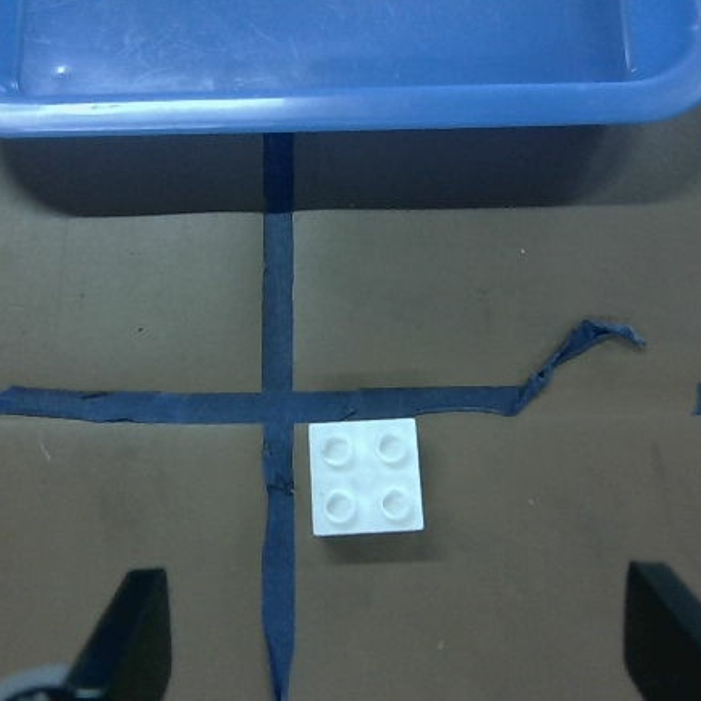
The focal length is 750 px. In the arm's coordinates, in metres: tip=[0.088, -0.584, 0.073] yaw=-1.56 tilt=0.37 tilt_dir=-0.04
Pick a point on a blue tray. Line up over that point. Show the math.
Blue tray: pixel (52, 29)
Going straight down, the gripper lands at: (373, 562)
Error right in the image ≈ -0.111 m
Error up in the image ≈ 0.186 m
Image right, in the arm's axes = (cos(yaw), sin(yaw)) = (cos(-1.56), sin(-1.56)) = (0.011, -1.000)
Image up, in the arm's axes = (-sin(yaw), cos(yaw)) = (1.000, 0.011)
Move = error right · image right + error up · image up = -0.111 · (0.011, -1.000) + 0.186 · (1.000, 0.011) = (0.185, 0.113) m
Goal = tip + move = (0.088, -0.584) + (0.185, 0.113) = (0.273, -0.471) m
Distance to move = √(0.185² + 0.113²) = 0.217 m
Lined up to begin with (within 0.02 m)? 0.217 ≥ 0.02, so no
